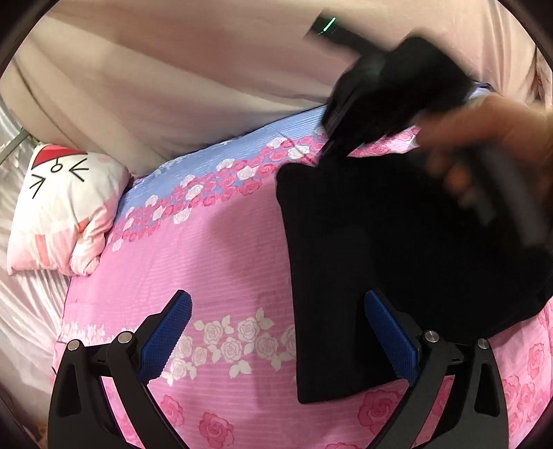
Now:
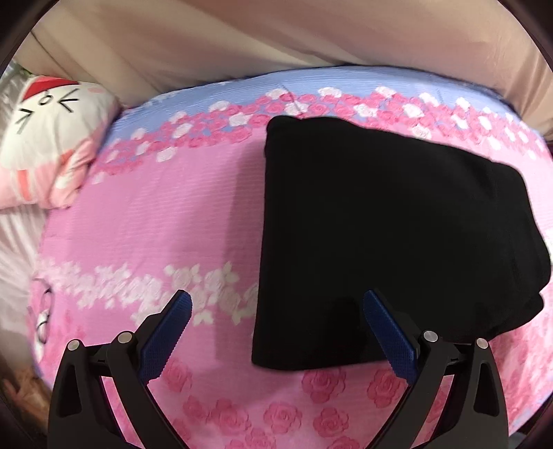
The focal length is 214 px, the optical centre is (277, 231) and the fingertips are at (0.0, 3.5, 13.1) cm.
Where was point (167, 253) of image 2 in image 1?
[195, 309]
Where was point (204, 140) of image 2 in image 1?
[217, 197]
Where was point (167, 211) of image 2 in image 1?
[190, 268]
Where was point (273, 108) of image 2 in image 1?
[277, 156]
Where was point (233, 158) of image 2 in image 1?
[247, 209]
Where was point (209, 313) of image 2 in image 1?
[246, 363]
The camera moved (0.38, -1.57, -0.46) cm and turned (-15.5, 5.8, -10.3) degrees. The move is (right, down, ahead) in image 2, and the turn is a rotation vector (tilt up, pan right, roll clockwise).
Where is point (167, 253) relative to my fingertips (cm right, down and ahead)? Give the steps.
Same point in image 1: (195, 309)
Lens distortion: too large to triangulate
Estimated depth ≈ 20.6 cm
Right of the camera ≈ -11.7 cm
Down from the camera ≈ 2.3 cm
Offset = (right, down, depth) − fingertips = (-11.7, 2.3, 20.6) − (0.0, 3.5, 13.1) = (-11.7, -1.2, 7.5) cm
Between the fingers? no
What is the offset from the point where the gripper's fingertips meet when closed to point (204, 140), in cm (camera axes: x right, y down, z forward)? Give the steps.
Same point in image 1: (217, 197)
Lens distortion: too large to triangulate
Estimated depth ≈ 27.7 cm
Right of the camera ≈ -10.6 cm
Down from the camera ≈ -13.3 cm
Offset = (right, down, depth) − fingertips = (-10.6, -13.3, 27.7) − (0.0, 3.5, 13.1) = (-10.6, -16.8, 14.6) cm
Between the fingers? no
